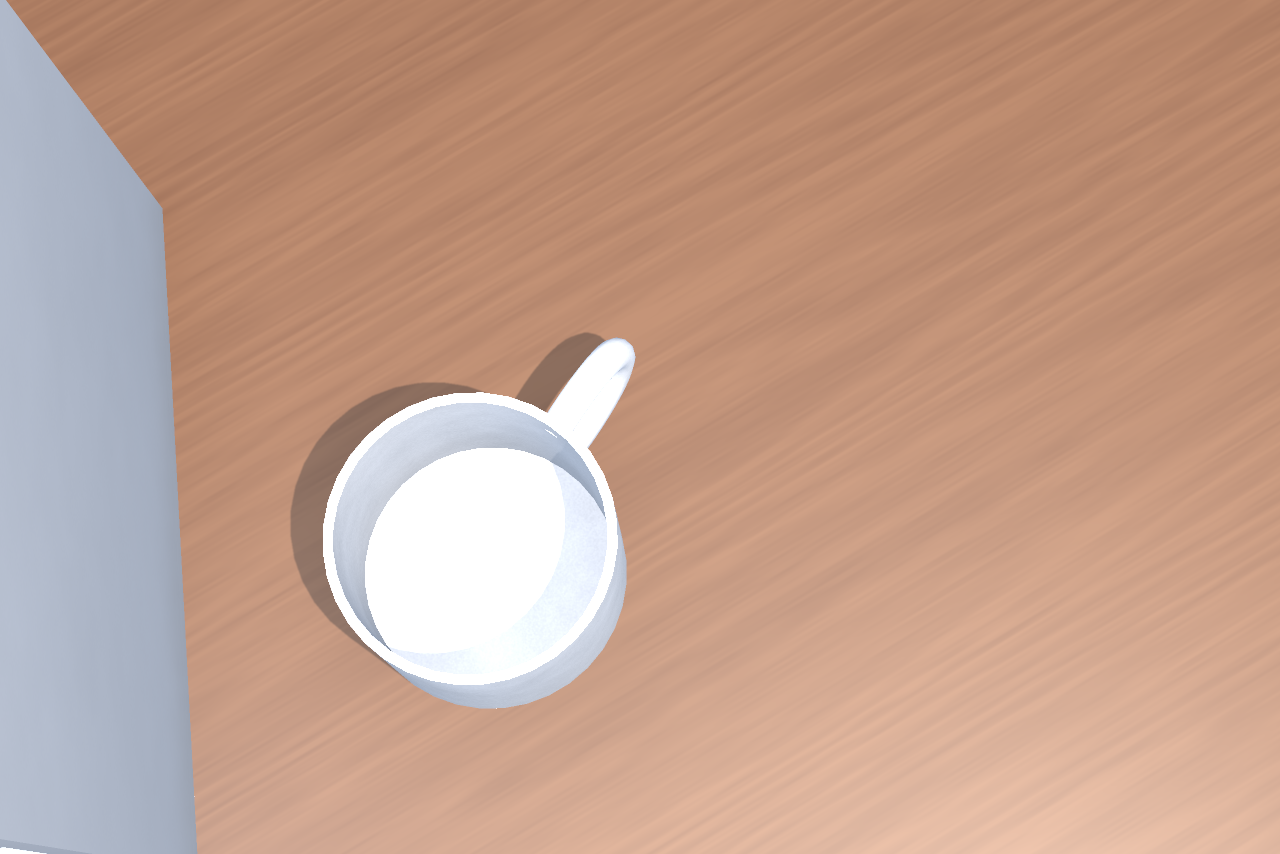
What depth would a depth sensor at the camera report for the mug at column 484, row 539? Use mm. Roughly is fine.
898 mm
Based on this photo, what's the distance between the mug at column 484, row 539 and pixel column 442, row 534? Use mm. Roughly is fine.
14 mm
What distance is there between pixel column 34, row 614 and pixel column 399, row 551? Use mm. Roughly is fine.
216 mm
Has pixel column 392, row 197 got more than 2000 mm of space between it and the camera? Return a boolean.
false
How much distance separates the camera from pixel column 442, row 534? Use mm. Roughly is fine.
899 mm
